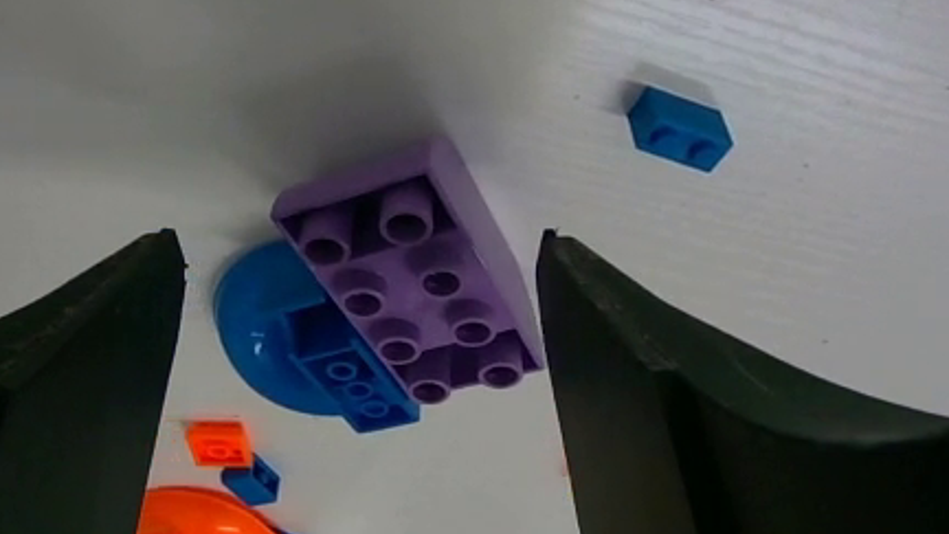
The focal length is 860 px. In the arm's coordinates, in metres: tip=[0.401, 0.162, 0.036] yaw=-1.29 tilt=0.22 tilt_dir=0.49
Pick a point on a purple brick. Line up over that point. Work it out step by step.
Purple brick: pixel (420, 284)
Going straight down, the gripper lands at: (359, 215)
Gap right in the image ≈ 0.012 m
Gap up in the image ≈ -0.014 m
Image right, in the arm's axes = (cos(yaw), sin(yaw)) = (cos(-1.29), sin(-1.29)) = (0.277, -0.961)
Image up, in the arm's axes = (-sin(yaw), cos(yaw)) = (0.961, 0.277)
Move = gap right · image right + gap up · image up = 0.012 · (0.277, -0.961) + (-0.014) · (0.961, 0.277) = (-0.010, -0.015) m
New position = tip + move = (0.401, 0.162) + (-0.010, -0.015) = (0.391, 0.147) m
Length of the move = √((-0.010)² + (-0.015)²) = 0.018 m
Already lined up (within 0.02 m)? 0.018 < 0.02, so yes
